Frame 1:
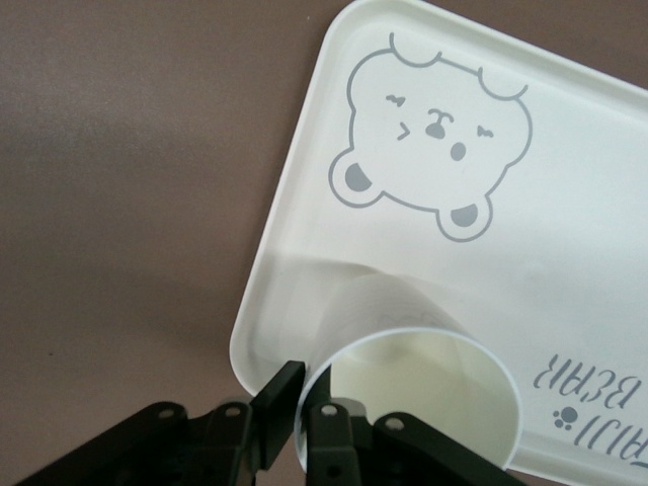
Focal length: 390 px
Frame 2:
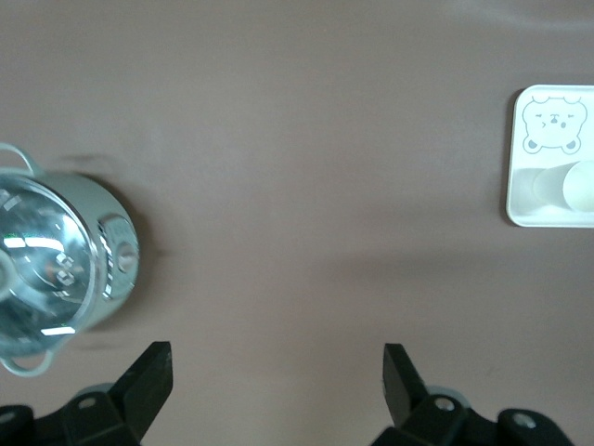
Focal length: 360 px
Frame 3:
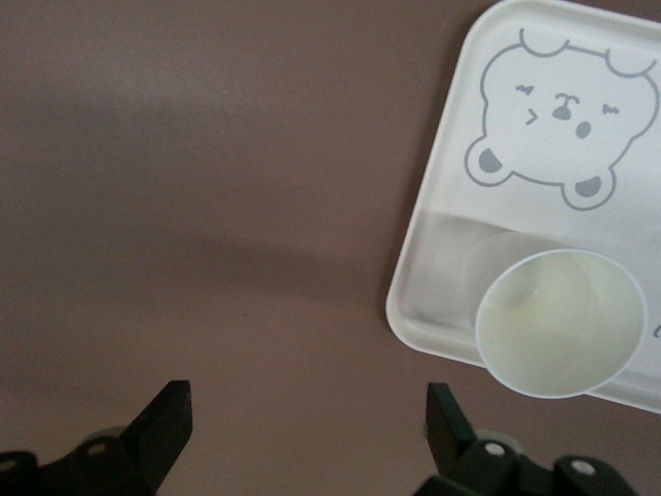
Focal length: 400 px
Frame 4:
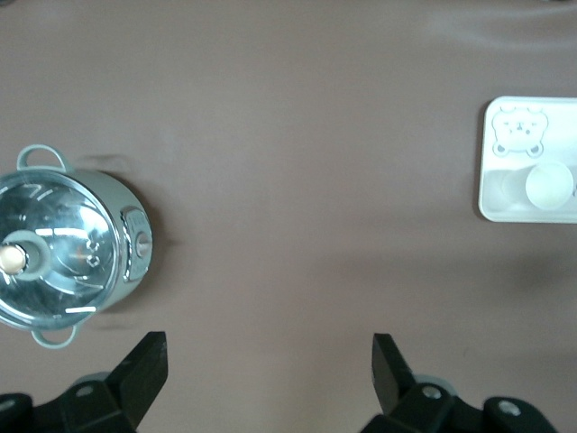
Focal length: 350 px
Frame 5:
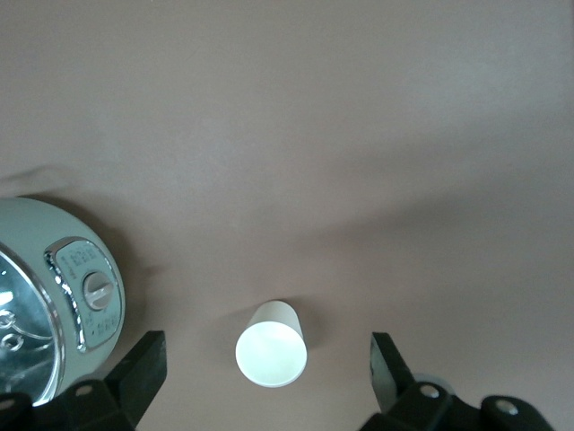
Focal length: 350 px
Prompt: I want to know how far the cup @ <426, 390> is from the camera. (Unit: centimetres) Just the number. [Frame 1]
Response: 19.2

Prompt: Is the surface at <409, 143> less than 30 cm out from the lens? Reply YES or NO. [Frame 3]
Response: YES.

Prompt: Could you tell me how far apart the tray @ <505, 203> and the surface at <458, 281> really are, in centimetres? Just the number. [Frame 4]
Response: 16.8

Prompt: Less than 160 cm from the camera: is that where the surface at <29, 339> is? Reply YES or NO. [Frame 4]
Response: YES.

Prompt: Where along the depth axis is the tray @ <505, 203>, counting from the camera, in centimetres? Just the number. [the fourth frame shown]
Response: 64.0

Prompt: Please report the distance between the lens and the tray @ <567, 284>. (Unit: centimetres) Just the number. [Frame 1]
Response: 22.7

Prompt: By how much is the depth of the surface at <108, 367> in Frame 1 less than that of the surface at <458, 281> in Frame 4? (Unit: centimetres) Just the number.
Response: 43.4

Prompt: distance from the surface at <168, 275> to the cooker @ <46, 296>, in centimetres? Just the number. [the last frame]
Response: 14.8

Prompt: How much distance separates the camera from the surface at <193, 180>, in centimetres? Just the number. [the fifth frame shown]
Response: 42.8

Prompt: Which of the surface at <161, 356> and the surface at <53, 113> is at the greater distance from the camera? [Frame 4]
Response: surface at <53, 113>

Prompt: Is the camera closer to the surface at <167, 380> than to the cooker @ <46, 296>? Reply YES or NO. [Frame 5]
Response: NO.

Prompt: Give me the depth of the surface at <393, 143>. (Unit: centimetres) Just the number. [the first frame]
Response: 20.8

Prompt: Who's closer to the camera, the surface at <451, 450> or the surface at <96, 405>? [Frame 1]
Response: surface at <451, 450>

